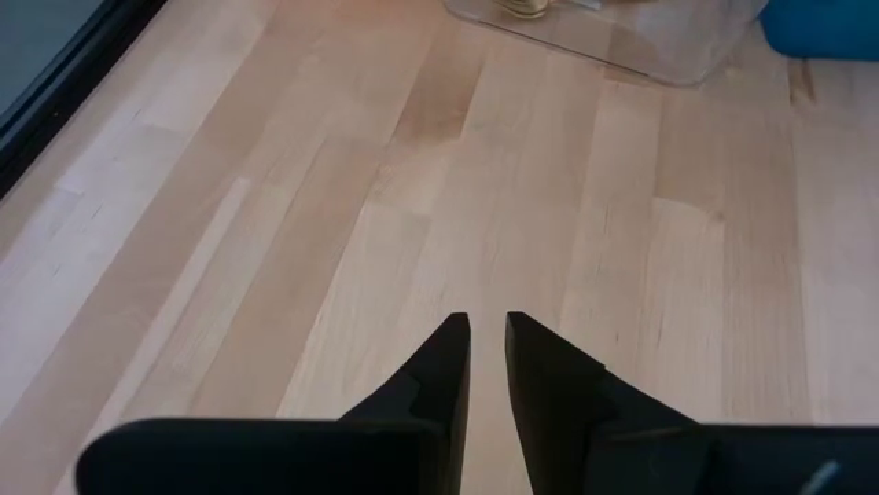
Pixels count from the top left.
**How much does the wrist need to advance for the fingertips to be even with the blue bin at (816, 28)? Report lengths in mm. Digits only.**
275

**How much up-down offset separates the blue bin from the TCP's approach line in the tool frame? Report lengths in mm. Digits only. Count down as positive.**
-100

**To get my fingers lined up with the blue bin, which way and how far do I move sideways? Report lengths in mm. Digits only. Count right as positive.**
+271

